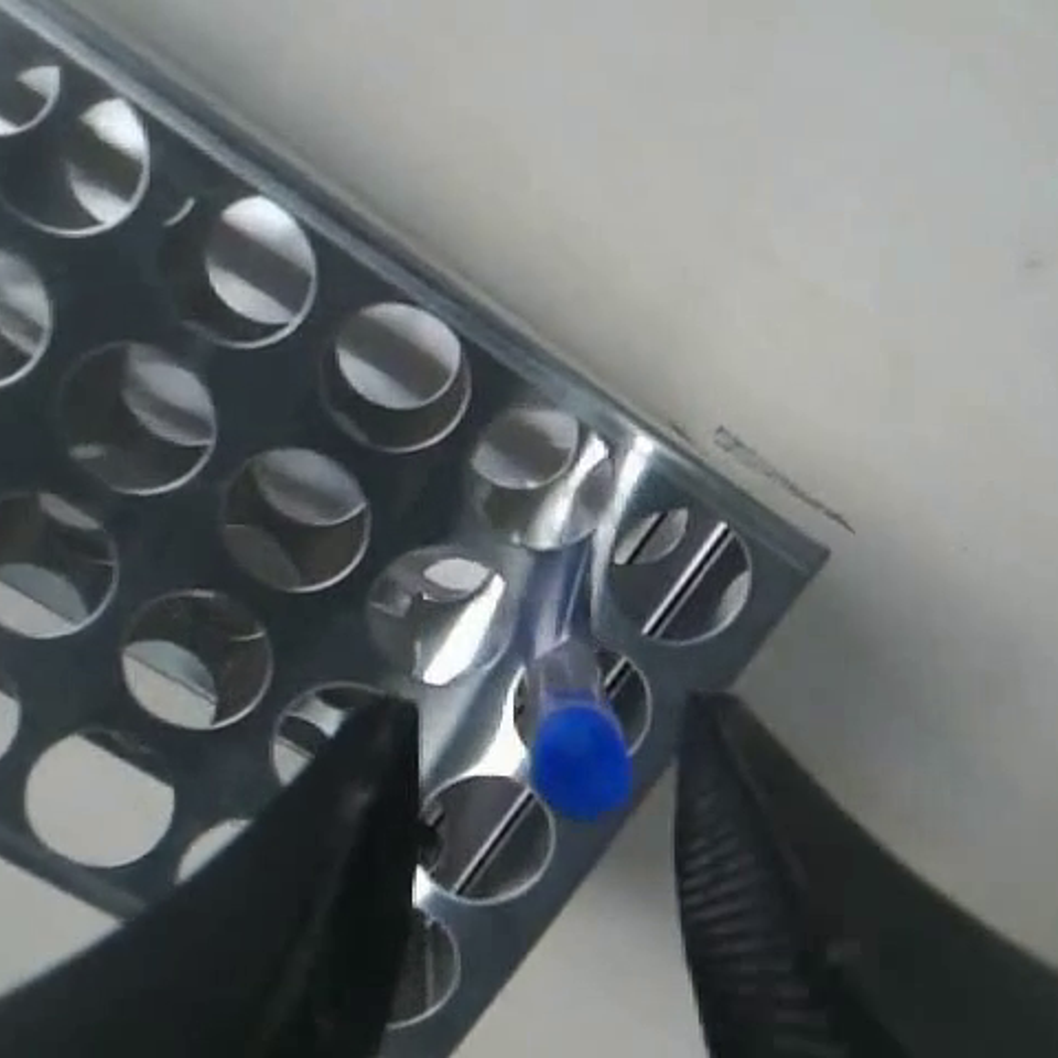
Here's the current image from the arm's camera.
Query: How wide is the corner blue-capped tube, for grasping purposes?
Result: 1.1 cm wide.
Query: Camera distance of the corner blue-capped tube?
Result: Depth: 13.5 cm.
